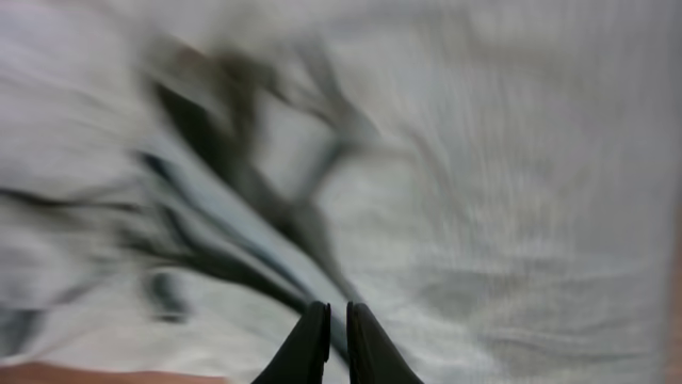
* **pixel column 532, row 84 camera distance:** 12 cm.
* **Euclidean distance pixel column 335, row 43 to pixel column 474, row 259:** 10 cm.
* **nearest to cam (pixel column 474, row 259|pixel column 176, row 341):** Pixel column 474, row 259.
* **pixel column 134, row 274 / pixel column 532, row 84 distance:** 20 cm.
